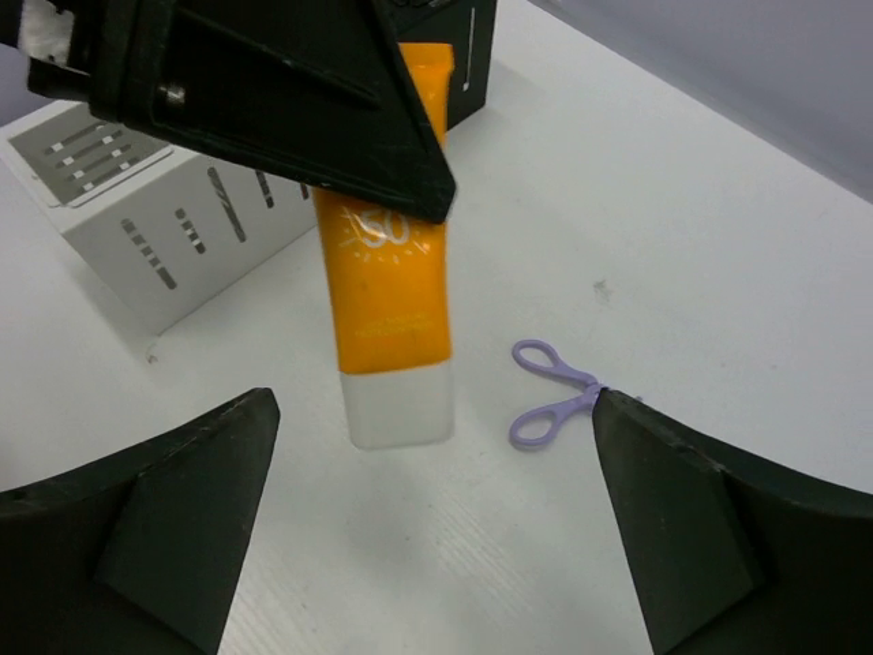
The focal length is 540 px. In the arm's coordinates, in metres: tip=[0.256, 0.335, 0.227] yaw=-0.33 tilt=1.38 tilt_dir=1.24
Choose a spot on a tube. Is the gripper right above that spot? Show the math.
Tube: at (383, 255)
Spot straight below the gripper: (431, 437)
Offset right in the image ≈ -0.014 m
Offset up in the image ≈ 0.037 m
Image right, in the arm's axes = (cos(yaw), sin(yaw)) = (cos(-0.33), sin(-0.33)) = (0.946, -0.324)
Image up, in the arm's axes = (-sin(yaw), cos(yaw)) = (0.324, 0.946)
Move = offset right × image right + offset up × image up = -0.014 × (0.946, -0.324) + 0.037 × (0.324, 0.946) = (-0.001, 0.040) m
New position = tip + move = (0.256, 0.335) + (-0.001, 0.040) = (0.255, 0.375) m
Length of the move = √((-0.001)² + 0.040²) = 0.040 m
Lined up (within 0.02 m)? 0.040 ≥ 0.02, so no
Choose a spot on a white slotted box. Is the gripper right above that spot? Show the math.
White slotted box: at (171, 224)
Spot straight below the gripper: (431, 437)
Offset right in the image ≈ -0.174 m
Offset up in the image ≈ 0.177 m
Image right, in the arm's axes = (cos(yaw), sin(yaw)) = (cos(-0.33), sin(-0.33)) = (0.946, -0.324)
Image up, in the arm's axes = (-sin(yaw), cos(yaw)) = (0.324, 0.946)
Move = offset right × image right + offset up × image up = -0.174 × (0.946, -0.324) + 0.177 × (0.324, 0.946) = (-0.107, 0.224) m
New position = tip + move = (0.256, 0.335) + (-0.107, 0.224) = (0.149, 0.559) m
Length of the move = √((-0.107)² + 0.224²) = 0.248 m
Lined up (within 0.02 m)? 0.248 ≥ 0.02, so no
